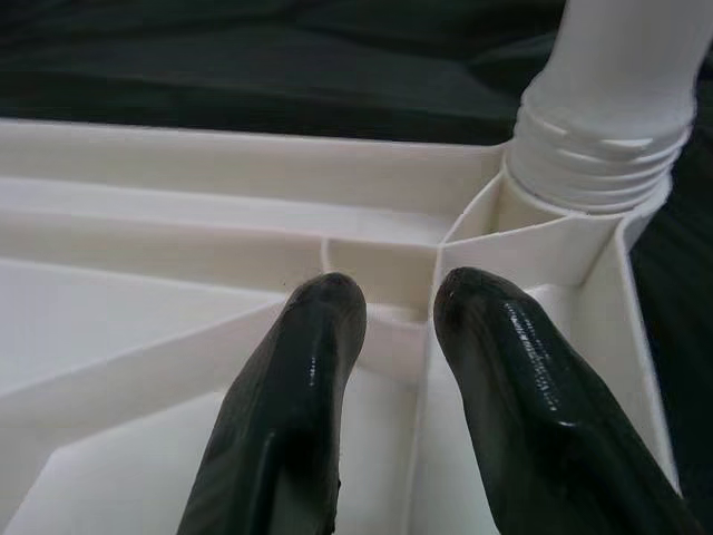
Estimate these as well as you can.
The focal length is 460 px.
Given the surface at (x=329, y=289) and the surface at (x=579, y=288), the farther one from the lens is the surface at (x=579, y=288).
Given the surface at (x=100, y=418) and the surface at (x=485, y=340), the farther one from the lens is the surface at (x=100, y=418).
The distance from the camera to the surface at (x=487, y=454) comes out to 0.069 m.
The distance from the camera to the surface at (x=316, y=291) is 0.085 m.
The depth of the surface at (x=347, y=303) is 0.085 m.
